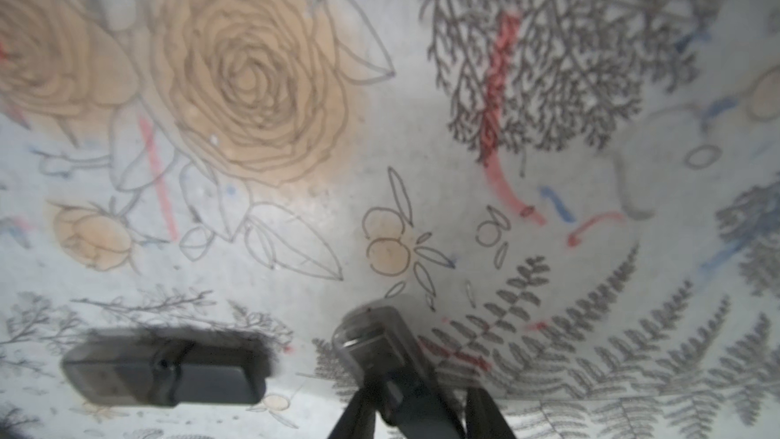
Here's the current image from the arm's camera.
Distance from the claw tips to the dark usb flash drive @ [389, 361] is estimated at 2.7 centimetres.
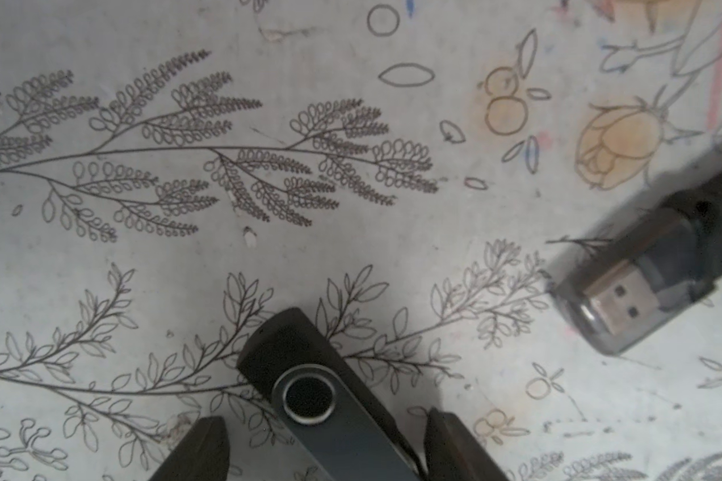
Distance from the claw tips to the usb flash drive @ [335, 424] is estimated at 1.2 centimetres.
